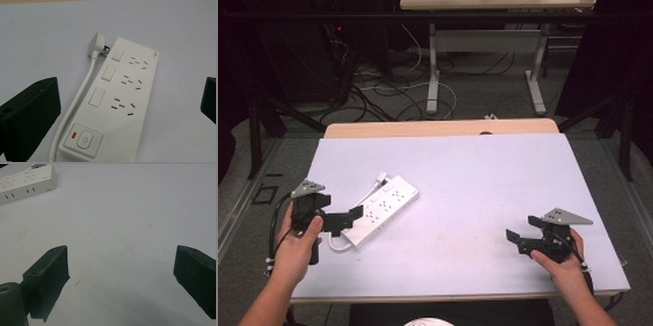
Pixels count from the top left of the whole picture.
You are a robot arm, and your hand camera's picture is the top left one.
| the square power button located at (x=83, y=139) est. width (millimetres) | 12 |
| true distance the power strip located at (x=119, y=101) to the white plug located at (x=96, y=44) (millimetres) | 107 |
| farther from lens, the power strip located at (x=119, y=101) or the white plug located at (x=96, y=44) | white plug |
